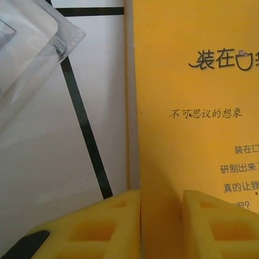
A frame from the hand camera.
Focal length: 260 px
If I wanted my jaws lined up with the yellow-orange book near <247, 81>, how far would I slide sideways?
3.6 cm right to line up with the yellow-orange book near <247, 81>.
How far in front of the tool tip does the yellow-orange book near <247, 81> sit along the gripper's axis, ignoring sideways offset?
Roughly 3.8 cm ahead of the tips.
